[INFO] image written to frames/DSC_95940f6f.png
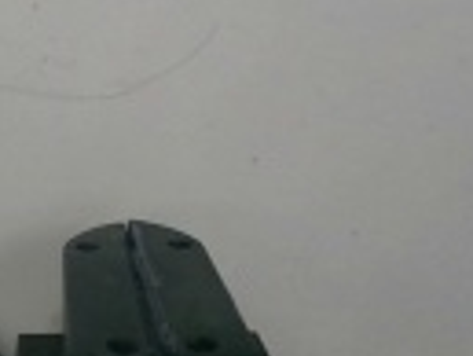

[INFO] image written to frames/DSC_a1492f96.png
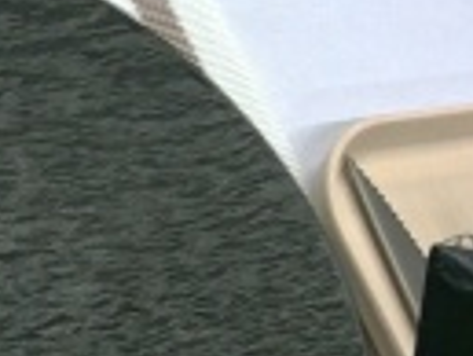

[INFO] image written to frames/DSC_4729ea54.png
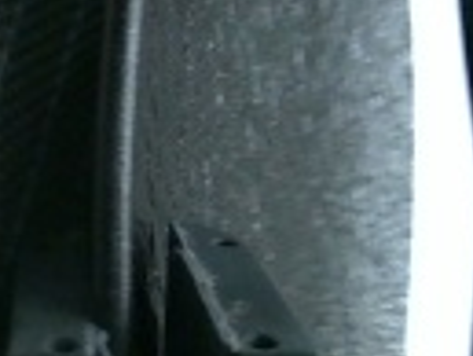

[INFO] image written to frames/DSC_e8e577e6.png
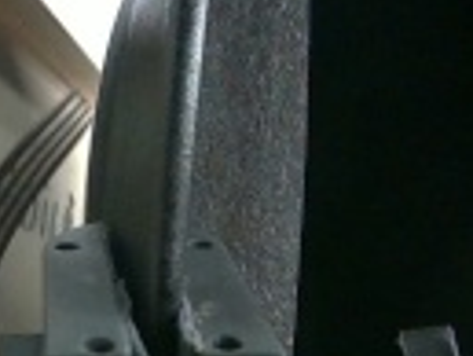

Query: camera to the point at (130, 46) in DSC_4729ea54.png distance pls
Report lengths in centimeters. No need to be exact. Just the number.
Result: 8
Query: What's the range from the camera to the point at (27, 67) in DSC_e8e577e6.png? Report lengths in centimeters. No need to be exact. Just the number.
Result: 23
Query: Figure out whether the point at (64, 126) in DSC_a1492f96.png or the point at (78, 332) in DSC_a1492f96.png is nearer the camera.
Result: point at (78, 332) in DSC_a1492f96.png
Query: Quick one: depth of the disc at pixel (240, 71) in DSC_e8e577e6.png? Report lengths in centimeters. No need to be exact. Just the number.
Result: 19
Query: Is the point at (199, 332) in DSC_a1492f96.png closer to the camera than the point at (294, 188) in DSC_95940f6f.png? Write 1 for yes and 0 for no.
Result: 0
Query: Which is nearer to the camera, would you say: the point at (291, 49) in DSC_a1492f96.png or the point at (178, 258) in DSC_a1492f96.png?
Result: point at (178, 258) in DSC_a1492f96.png
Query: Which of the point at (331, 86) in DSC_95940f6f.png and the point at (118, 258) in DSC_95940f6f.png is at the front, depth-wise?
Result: point at (118, 258) in DSC_95940f6f.png
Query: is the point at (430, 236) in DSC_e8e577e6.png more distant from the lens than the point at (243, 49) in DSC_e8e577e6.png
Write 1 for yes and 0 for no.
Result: 1
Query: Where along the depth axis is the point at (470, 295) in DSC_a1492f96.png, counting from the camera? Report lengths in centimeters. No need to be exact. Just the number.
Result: 9
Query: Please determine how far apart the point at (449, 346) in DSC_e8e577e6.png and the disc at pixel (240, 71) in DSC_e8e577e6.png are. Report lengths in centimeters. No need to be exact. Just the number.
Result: 27
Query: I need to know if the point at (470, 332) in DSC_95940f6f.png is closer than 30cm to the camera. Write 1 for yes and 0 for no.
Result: 1
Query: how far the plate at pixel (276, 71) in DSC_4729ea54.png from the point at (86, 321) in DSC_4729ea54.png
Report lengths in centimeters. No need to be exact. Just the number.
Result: 11
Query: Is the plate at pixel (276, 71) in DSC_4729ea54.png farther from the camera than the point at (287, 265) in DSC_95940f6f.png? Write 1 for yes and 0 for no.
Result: 1
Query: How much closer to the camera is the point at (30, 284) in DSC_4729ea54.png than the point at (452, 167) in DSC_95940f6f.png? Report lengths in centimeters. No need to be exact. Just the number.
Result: 5
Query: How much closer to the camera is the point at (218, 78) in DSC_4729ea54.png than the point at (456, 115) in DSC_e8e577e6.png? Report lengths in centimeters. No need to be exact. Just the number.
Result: 99
